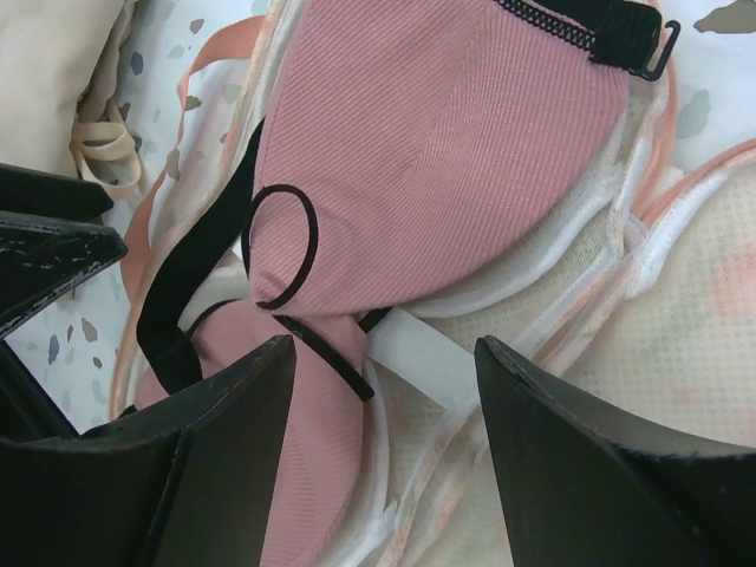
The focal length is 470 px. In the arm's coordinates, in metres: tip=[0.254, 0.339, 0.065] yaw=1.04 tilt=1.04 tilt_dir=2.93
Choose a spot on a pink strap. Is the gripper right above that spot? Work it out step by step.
Pink strap: at (234, 40)
Going straight down, the gripper lands at: (416, 344)
Error right in the picture ~ -0.102 m
Error up in the picture ~ 0.152 m
Picture right, in the arm's axes = (cos(yaw), sin(yaw)) = (cos(1.04), sin(1.04)) = (0.506, 0.862)
Picture up, in the arm's axes = (-sin(yaw), cos(yaw)) = (-0.862, 0.506)
Move = error right * picture right + error up * picture up = -0.102 * (0.506, 0.862) + 0.152 * (-0.862, 0.506) = (-0.183, -0.011) m
Goal = tip + move = (0.254, 0.339) + (-0.183, -0.011) = (0.071, 0.328) m
Length of the move = sqrt((-0.183)**2 + (-0.011)**2) = 0.183 m
Lined up (within 0.02 m)? 0.183 >= 0.02, so no
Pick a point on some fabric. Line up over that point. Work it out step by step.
Fabric: at (455, 115)
Going straight down, the gripper lands at: (416, 344)
Error right in the picture ~ 0.020 m
Error up in the picture ~ 0.079 m
Picture right, in the arm's axes = (cos(yaw), sin(yaw)) = (cos(1.04), sin(1.04)) = (0.506, 0.862)
Picture up, in the arm's axes = (-sin(yaw), cos(yaw)) = (-0.862, 0.506)
Move = error right * picture right + error up * picture up = 0.020 * (0.506, 0.862) + 0.079 * (-0.862, 0.506) = (-0.058, 0.057) m
Goal = tip + move = (0.254, 0.339) + (-0.058, 0.057) = (0.196, 0.396) m
Length of the move = sqrt((-0.058)**2 + 0.057**2) = 0.081 m
Lined up to begin with (within 0.02 m)? 0.081 >= 0.02, so no
